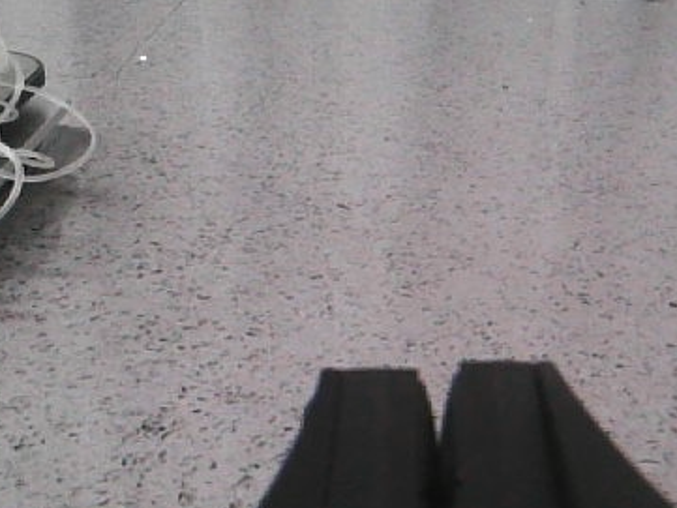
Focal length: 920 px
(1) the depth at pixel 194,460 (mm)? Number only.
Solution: 238
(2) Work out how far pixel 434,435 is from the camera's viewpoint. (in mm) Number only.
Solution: 100
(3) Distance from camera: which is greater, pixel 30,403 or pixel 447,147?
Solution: pixel 447,147
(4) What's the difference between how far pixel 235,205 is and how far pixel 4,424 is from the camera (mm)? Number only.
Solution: 107
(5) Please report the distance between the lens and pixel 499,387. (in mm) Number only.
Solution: 105
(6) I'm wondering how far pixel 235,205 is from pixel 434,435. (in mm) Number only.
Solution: 263
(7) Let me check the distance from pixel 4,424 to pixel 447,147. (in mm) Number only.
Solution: 228
